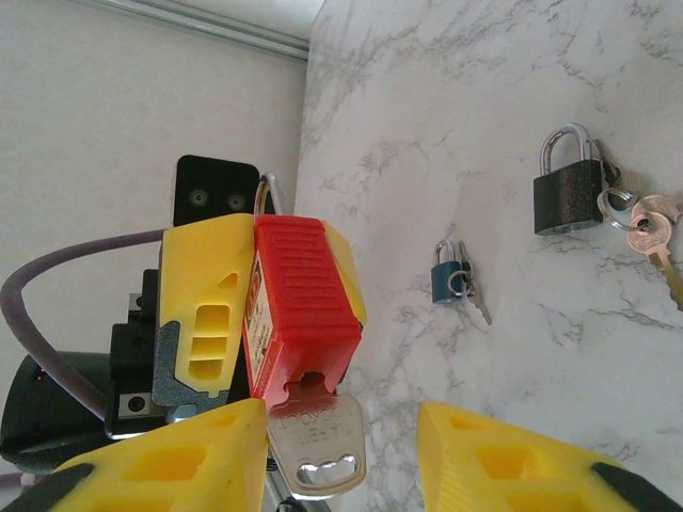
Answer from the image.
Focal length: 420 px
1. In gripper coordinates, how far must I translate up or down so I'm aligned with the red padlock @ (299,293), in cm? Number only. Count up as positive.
2.1
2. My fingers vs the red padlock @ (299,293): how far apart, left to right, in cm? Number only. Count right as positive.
-1.1
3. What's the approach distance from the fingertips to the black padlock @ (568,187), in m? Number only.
0.115
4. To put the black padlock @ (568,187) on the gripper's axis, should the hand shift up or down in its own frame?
up
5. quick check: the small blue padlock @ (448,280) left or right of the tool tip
right
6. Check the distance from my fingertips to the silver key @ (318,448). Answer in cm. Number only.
0.9
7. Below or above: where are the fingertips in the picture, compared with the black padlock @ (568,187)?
below
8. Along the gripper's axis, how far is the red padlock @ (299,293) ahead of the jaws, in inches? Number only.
0.8
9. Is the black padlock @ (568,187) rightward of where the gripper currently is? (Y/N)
Y
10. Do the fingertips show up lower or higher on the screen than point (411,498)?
higher
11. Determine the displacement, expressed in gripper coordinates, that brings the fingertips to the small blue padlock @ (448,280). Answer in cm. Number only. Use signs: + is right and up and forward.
[6.6, -5.1, 16.8]
